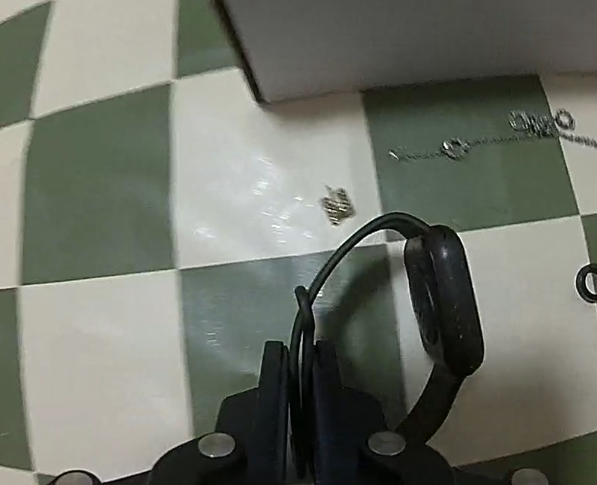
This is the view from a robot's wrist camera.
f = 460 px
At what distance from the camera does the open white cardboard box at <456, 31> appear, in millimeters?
134 millimeters
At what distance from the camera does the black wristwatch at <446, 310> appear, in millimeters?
106 millimeters
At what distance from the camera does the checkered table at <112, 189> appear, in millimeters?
174 millimeters
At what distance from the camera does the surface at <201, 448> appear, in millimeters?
76 millimeters
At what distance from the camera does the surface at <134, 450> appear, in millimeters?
151 millimeters
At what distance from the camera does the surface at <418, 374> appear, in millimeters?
146 millimeters
